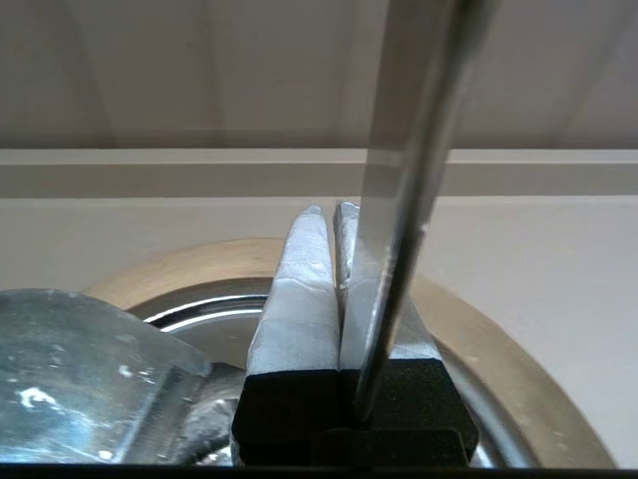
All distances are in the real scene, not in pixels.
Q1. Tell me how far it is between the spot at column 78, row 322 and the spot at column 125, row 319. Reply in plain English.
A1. The actual distance between the spot at column 78, row 322 and the spot at column 125, row 319 is close to 1.7 centimeters.

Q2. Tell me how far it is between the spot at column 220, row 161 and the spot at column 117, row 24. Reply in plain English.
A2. The actual distance between the spot at column 220, row 161 and the spot at column 117, row 24 is close to 9.2 centimeters.

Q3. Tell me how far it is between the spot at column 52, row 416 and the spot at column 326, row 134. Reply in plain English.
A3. The actual distance between the spot at column 52, row 416 and the spot at column 326, row 134 is close to 21.9 centimeters.

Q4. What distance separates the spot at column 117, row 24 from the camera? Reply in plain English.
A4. The spot at column 117, row 24 has a depth from the camera of 22.4 centimeters.

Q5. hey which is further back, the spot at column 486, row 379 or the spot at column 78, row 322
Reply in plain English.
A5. As for the spot at column 486, row 379 and the spot at column 78, row 322, the farther away is the spot at column 486, row 379.

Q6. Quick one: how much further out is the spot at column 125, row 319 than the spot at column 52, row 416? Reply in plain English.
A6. The front-to-back separation from the spot at column 52, row 416 back to the spot at column 125, row 319 is 3.1 centimeters.

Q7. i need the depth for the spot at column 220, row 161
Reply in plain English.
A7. In camera coordinates, the spot at column 220, row 161 has a depth of 27.0 centimeters.

